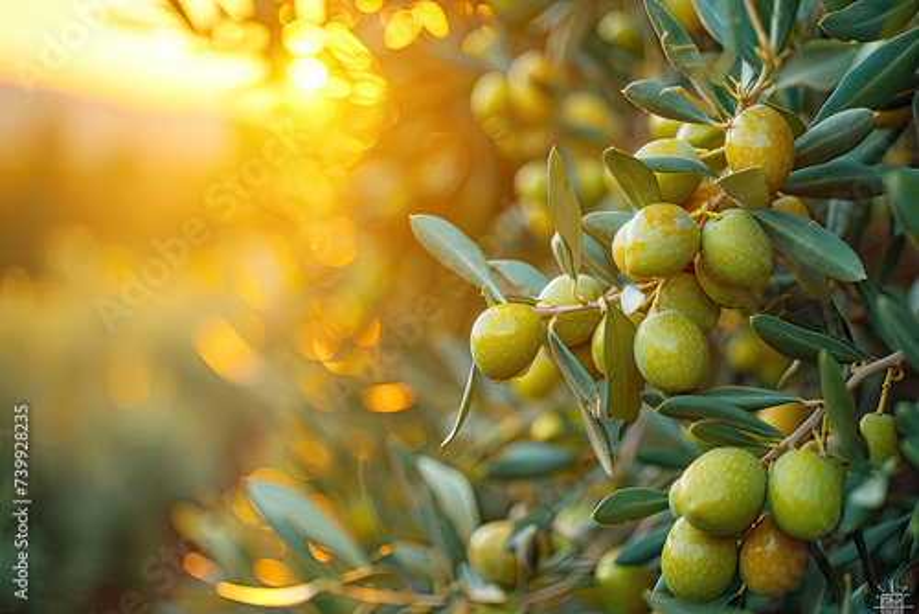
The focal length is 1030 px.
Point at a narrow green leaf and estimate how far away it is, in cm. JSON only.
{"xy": [565, 212], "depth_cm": 27.5}
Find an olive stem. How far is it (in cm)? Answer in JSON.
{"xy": [824, 409], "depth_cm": 27.5}
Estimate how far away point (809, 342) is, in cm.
28.3
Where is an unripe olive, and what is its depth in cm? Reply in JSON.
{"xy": [805, 493], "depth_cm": 25.4}
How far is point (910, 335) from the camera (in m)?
0.24
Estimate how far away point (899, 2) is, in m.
0.27
